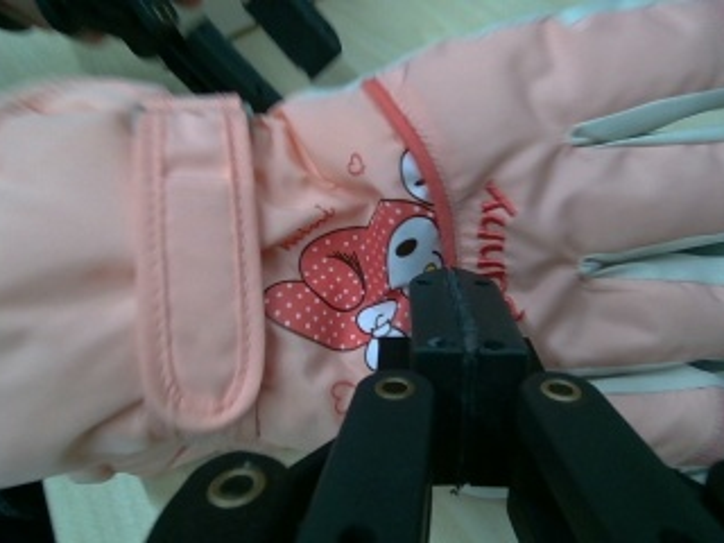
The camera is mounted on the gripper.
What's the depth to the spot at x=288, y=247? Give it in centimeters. 10.7 cm.
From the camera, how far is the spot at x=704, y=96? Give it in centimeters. 9.1 cm.
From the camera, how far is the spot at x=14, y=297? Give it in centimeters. 9.5 cm.
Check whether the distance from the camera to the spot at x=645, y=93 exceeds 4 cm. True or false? True.
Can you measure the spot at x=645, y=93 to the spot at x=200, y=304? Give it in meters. 0.097 m.
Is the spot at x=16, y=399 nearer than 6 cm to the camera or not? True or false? False.
